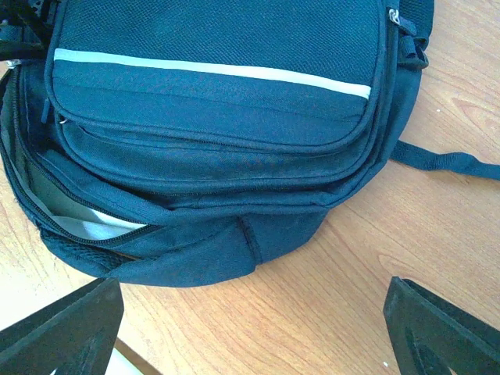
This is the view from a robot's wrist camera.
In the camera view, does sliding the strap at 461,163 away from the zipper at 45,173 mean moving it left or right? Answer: right
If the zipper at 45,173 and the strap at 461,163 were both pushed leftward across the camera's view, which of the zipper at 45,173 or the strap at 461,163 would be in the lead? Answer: the zipper
